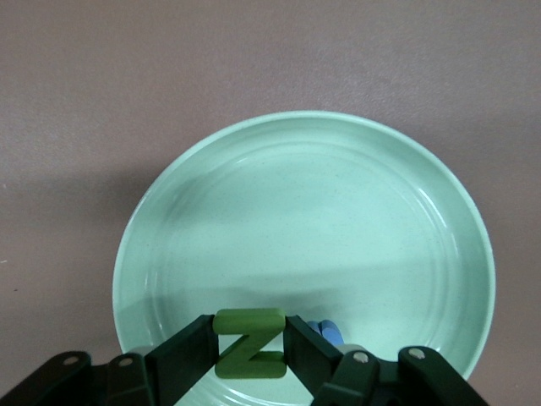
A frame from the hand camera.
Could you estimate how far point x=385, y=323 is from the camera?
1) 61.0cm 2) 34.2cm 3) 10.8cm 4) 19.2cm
4
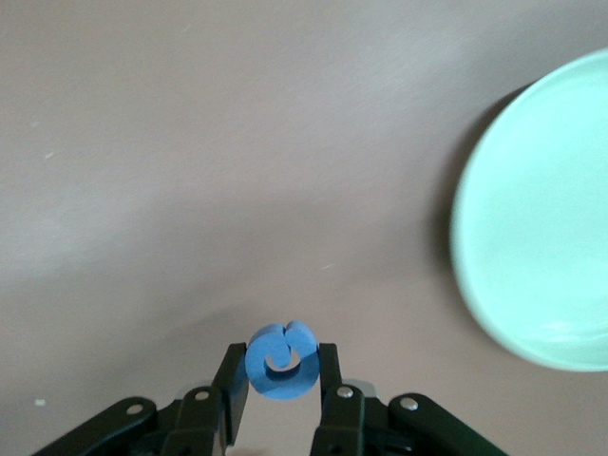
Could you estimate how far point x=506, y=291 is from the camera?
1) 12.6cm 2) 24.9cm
2
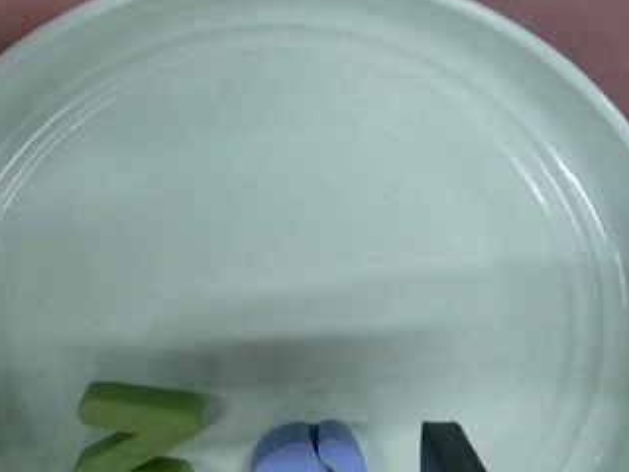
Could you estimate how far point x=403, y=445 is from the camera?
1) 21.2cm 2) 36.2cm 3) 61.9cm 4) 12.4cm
1
